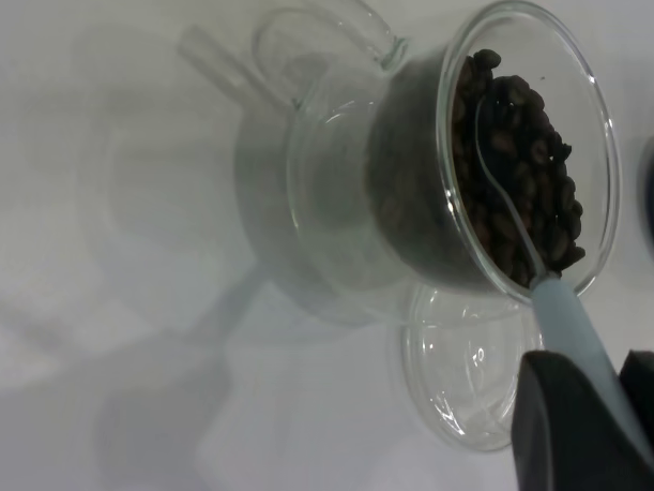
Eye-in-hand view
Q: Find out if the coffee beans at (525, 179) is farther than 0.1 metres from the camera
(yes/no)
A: yes
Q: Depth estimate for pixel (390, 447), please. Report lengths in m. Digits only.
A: 0.26
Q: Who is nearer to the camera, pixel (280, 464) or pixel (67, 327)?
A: pixel (67, 327)
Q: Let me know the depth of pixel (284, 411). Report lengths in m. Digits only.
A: 0.23
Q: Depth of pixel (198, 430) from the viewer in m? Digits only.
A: 0.21
